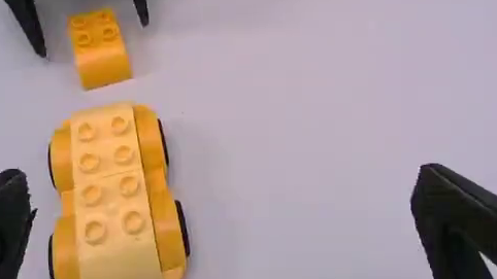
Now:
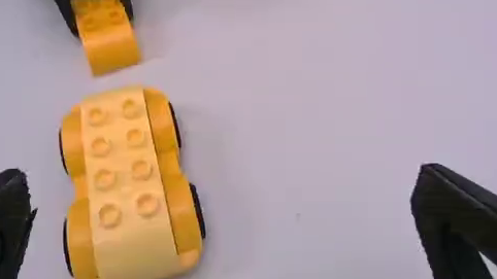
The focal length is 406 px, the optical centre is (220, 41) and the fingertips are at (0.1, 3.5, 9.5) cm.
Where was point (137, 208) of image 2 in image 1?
[123, 225]
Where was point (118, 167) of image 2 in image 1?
[105, 183]
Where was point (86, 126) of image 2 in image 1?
[75, 141]
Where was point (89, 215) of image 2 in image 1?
[75, 231]
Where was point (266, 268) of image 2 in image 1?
out of view
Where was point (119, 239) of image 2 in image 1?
[103, 256]
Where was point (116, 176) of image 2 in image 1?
[103, 192]
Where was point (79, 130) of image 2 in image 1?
[69, 145]
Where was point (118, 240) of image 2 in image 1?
[102, 257]
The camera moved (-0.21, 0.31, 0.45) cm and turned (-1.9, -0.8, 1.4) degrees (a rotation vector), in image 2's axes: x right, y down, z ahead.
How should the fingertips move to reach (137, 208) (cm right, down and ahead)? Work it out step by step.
Same point in image 1: (123, 225)
Lens distortion: small
Without the rotation = (123, 225) rotated by (1.9, 0.8, -1.4) degrees = (135, 211)
Parallax in y = 211 - 208 = 3 px, too small to triangulate
Depth ~ 16.9 cm
Right of the camera = (x - centre x) * depth / focal length = (137 - 220) * 16.9 / 406 = -3.5 cm
Down from the camera = (y - centre y) * depth / focal length = (208 - 41) * 16.9 / 406 = 7.0 cm
From the fingertips = (right, down, depth) - fingertips = (-3.5, 7.0, 16.9) - (0.1, 3.5, 9.5) = (-3.6, 3.5, 7.4) cm
If I closed now, would that point be between the fingertips? no
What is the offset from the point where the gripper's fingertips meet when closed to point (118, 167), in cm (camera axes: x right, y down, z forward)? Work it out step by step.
Same point in image 1: (105, 183)
Lens distortion: small
Without the rotation = (105, 183) rotated by (1.9, 0.8, -1.4) degrees = (116, 170)
Parallax in y = 170 - 167 = 3 px, too small to triangulate
Depth ~ 18.2 cm
Right of the camera = (x - centre x) * depth / focal length = (118 - 220) * 18.2 / 406 = -4.6 cm
Down from the camera = (y - centre y) * depth / focal length = (167 - 41) * 18.2 / 406 = 5.6 cm
From the fingertips = (right, down, depth) - fingertips = (-4.6, 5.6, 18.2) - (0.1, 3.5, 9.5) = (-4.7, 2.1, 8.7) cm
If I closed now, would that point be between the fingertips? no
